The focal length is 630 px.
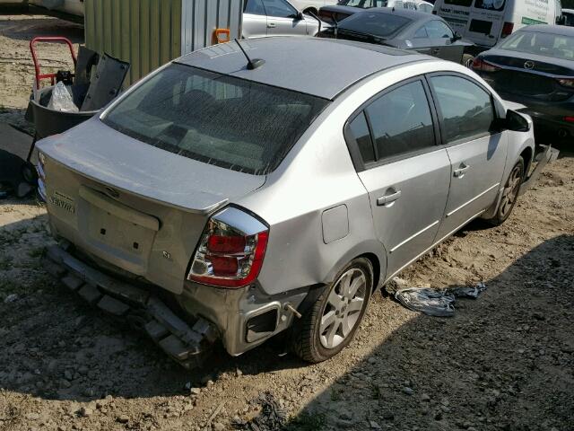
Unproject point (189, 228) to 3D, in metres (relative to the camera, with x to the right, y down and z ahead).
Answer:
(-0.45, 0.06, 2.89)

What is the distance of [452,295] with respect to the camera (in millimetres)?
4539

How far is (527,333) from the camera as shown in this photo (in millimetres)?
4160

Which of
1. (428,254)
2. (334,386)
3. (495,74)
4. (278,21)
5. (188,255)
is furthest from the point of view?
(278,21)

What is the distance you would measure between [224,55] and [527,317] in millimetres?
2714

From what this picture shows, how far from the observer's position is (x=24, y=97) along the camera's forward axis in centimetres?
865

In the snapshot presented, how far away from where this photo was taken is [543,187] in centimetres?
714

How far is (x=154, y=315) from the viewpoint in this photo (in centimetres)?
315

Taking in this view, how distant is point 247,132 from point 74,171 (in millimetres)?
912

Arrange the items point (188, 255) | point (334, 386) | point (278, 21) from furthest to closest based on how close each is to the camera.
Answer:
point (278, 21) → point (334, 386) → point (188, 255)

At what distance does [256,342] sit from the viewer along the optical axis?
312 centimetres

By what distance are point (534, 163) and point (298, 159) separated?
4778 millimetres

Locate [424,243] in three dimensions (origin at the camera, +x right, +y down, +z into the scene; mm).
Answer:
(946, 194, 4320)

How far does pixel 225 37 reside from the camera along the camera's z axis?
6.90 m

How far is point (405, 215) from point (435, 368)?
0.93 metres

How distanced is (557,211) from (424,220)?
2907 millimetres

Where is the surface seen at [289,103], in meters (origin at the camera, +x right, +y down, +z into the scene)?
(0.01, -0.62, 3.50)

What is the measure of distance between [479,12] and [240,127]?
12.5m

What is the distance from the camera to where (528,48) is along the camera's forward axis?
882 centimetres

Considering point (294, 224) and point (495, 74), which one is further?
point (495, 74)

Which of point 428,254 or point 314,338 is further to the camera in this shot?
point 428,254

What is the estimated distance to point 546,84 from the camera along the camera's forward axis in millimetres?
7953

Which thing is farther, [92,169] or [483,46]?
[483,46]
